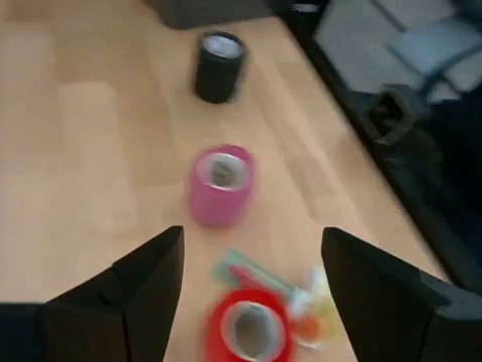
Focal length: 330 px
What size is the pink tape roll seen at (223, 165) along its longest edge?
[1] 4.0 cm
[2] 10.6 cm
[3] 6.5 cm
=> 3
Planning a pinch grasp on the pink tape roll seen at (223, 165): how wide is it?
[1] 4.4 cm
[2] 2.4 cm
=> 1
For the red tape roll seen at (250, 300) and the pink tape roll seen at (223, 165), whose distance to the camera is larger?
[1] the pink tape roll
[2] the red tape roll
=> 1
